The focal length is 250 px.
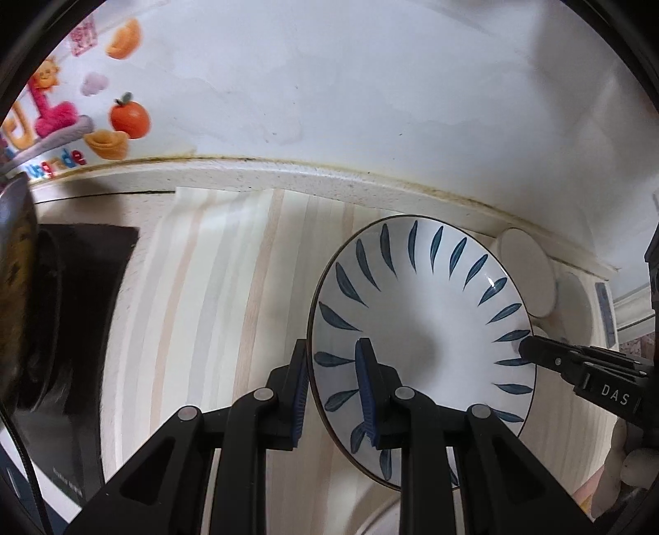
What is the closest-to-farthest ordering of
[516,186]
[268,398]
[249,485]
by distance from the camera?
[249,485]
[268,398]
[516,186]

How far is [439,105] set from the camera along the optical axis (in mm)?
179

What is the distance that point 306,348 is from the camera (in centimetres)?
11.1

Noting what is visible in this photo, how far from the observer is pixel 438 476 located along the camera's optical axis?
0.142 ft

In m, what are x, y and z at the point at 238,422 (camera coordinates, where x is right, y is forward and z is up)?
(-0.027, 0.062, -0.042)

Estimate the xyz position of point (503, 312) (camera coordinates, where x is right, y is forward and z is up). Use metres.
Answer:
(0.139, 0.168, -0.027)

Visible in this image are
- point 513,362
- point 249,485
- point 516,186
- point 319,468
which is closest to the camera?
point 249,485

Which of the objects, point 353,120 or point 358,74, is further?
point 353,120

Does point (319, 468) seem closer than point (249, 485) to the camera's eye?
No

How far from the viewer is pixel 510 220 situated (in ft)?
0.946

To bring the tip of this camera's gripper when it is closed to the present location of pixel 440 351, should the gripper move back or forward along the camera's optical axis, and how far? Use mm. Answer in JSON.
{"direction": "forward", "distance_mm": 41}

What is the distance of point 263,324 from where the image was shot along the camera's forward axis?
8.98 inches

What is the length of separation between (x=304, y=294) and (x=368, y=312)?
3.93 inches

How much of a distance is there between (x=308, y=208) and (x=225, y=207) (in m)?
0.099

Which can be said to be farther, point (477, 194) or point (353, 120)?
point (477, 194)

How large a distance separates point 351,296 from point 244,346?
12.7 centimetres

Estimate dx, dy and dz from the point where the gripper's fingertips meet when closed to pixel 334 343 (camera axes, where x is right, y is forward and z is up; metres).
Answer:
(0.002, 0.005, -0.001)

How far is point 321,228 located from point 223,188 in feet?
0.442

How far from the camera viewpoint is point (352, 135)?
233 millimetres

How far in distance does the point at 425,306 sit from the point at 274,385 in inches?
5.06

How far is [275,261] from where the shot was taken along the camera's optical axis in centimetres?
25.3

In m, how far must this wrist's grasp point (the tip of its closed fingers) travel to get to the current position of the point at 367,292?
0.044

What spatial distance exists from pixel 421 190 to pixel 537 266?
0.175 metres

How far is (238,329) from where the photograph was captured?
0.223 m

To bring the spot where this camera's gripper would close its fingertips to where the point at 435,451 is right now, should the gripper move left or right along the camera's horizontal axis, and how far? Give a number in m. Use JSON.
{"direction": "right", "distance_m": 0.028}

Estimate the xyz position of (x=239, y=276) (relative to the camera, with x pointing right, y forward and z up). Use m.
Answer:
(-0.093, 0.243, 0.002)

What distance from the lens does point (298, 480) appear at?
17.5 cm
